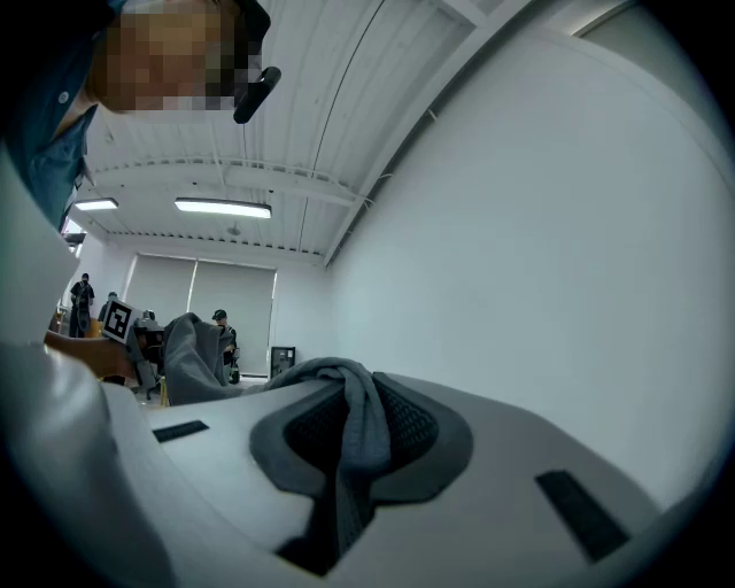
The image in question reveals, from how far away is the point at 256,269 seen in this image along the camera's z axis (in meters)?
3.110

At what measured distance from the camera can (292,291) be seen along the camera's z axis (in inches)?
124.19

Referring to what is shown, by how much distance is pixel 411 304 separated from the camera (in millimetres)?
1096

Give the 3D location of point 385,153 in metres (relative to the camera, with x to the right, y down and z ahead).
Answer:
(0.139, -1.144, 1.226)

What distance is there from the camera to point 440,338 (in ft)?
2.785

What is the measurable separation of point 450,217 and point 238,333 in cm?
366.2

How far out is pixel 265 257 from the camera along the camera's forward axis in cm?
310.1

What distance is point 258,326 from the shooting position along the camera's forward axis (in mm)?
2922

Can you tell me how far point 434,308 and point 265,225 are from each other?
2.764m

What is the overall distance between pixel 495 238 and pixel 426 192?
0.613 metres

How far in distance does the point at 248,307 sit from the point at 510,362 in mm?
3714

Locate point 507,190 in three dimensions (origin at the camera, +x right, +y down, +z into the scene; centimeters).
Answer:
(57.1, -41.3, 54.3)

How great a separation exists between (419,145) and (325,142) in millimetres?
849

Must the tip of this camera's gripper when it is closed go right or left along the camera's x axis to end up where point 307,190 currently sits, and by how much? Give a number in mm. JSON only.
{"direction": "left", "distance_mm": 640}

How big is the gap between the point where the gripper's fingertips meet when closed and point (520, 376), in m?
0.704

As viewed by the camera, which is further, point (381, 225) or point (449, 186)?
point (381, 225)

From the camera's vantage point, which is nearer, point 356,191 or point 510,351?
point 510,351

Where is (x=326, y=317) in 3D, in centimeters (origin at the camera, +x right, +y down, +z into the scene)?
(-80.1, 53.0, 322.6)

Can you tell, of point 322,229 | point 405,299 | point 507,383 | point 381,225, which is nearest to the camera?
point 507,383

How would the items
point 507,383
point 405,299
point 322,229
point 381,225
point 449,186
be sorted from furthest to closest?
point 322,229 > point 381,225 > point 405,299 > point 449,186 > point 507,383

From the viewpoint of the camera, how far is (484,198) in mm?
648

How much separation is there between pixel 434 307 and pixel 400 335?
37.8 cm

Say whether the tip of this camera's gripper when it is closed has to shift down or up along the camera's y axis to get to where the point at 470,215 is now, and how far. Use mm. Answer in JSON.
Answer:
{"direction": "up", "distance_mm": 410}

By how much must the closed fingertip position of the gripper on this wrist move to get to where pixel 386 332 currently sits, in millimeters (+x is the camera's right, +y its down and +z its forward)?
(147, 285, 1236)

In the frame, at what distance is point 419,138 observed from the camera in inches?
42.69

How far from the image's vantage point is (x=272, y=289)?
124.11 inches

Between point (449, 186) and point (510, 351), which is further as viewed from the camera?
point (449, 186)
